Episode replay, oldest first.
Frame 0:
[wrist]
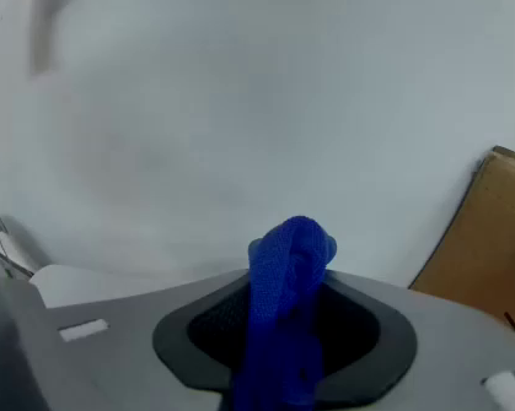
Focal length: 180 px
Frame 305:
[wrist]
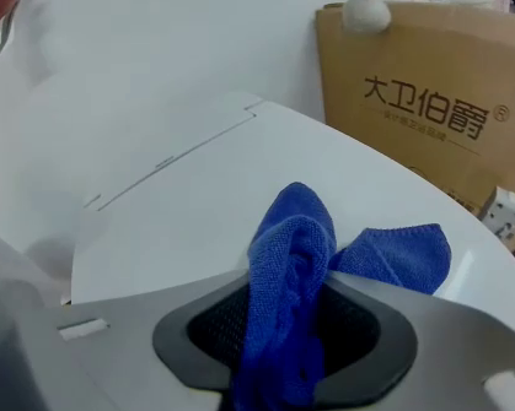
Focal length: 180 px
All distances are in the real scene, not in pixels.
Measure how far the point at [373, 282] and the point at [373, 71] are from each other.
56.4 centimeters
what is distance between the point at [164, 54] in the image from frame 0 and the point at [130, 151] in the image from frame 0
15.9 centimeters
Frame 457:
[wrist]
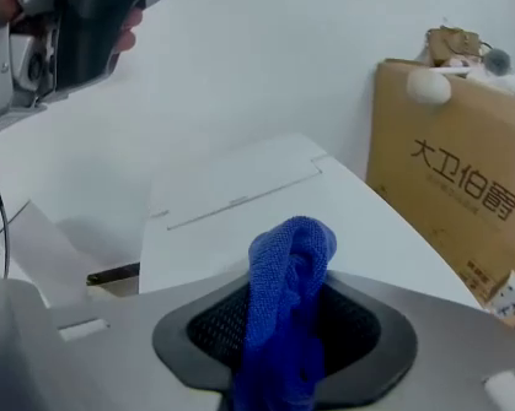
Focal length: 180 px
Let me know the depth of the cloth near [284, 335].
9.0 centimeters
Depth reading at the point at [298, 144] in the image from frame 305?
21.8 centimeters
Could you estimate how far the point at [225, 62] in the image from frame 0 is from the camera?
19.4 centimeters
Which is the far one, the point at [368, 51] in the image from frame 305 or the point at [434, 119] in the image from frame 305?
The point at [368, 51] in the image from frame 305
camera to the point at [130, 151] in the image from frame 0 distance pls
27.3 centimeters
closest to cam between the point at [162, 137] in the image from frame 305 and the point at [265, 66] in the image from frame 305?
The point at [162, 137] in the image from frame 305
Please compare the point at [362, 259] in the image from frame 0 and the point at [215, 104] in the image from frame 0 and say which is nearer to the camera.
The point at [215, 104] in the image from frame 0
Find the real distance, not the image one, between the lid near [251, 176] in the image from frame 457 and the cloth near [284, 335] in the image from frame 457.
33.7 centimeters
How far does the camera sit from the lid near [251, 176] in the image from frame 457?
39.9 centimeters
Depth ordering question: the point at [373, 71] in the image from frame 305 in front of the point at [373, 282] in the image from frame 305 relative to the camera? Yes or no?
No
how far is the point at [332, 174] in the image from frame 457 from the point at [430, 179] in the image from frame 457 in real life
39.9 centimeters
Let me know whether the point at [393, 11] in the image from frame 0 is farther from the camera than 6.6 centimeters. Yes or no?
Yes
